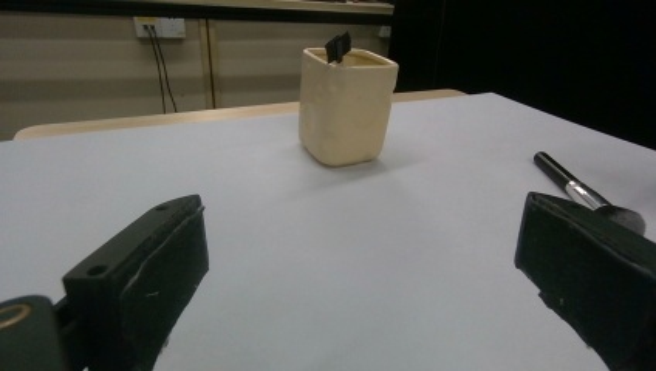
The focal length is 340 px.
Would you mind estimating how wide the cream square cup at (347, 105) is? About 9.5 centimeters.
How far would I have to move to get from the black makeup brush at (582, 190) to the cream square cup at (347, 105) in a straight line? About 25.8 centimeters.
